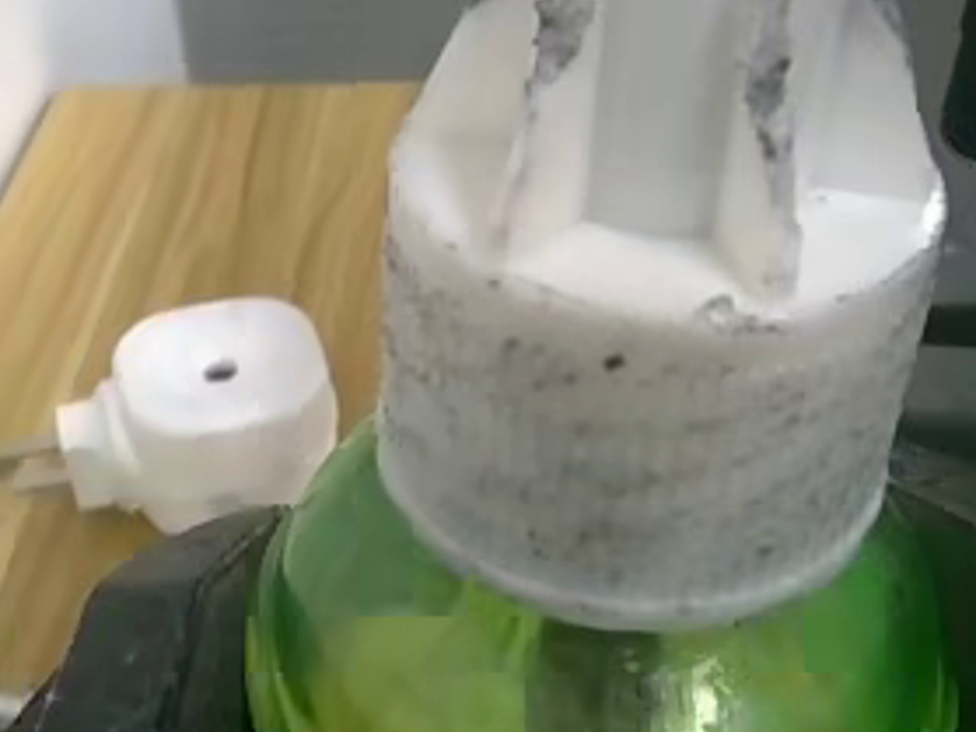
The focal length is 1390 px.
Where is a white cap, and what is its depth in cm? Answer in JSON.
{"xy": [666, 187], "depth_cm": 5.9}
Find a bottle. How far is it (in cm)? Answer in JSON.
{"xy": [603, 677], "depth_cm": 6.7}
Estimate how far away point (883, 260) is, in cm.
5.9
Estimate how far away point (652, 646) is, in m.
0.066
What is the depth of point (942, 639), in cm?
7.7
